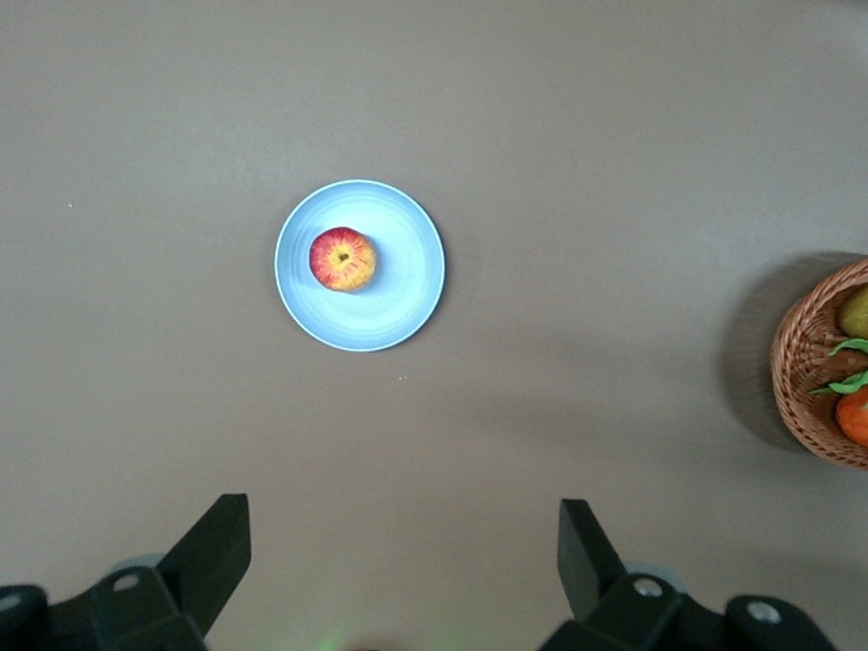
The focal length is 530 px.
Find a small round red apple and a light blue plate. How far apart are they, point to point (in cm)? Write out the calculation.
Small round red apple: pixel (342, 251), depth ≈ 57.5 cm
Light blue plate: pixel (369, 319), depth ≈ 64.1 cm
Difference across the image ≈ 7.6 cm
Depth difference = 64.1 − 57.5 = 6.6 cm
Straight-line distance = √(difference across the image² + depth difference²) = √(7.6² + 6.6²) = 10.1 cm
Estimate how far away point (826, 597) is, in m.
0.681
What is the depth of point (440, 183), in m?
0.623
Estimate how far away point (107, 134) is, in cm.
62.9
